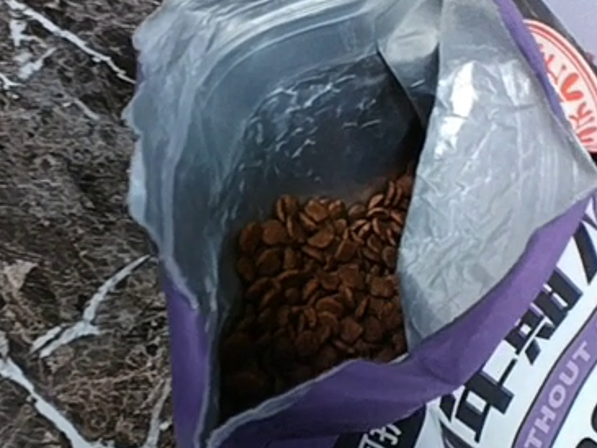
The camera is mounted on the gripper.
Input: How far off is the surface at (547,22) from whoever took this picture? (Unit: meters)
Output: 0.534 meters
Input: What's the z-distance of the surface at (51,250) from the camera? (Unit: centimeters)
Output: 24.6 centimeters
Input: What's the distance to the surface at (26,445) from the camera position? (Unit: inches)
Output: 8.3 inches
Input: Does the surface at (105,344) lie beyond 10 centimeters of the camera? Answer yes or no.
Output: yes
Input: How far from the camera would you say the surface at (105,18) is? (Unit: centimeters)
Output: 30.6 centimeters
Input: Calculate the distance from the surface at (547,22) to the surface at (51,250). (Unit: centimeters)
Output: 53.0 centimeters
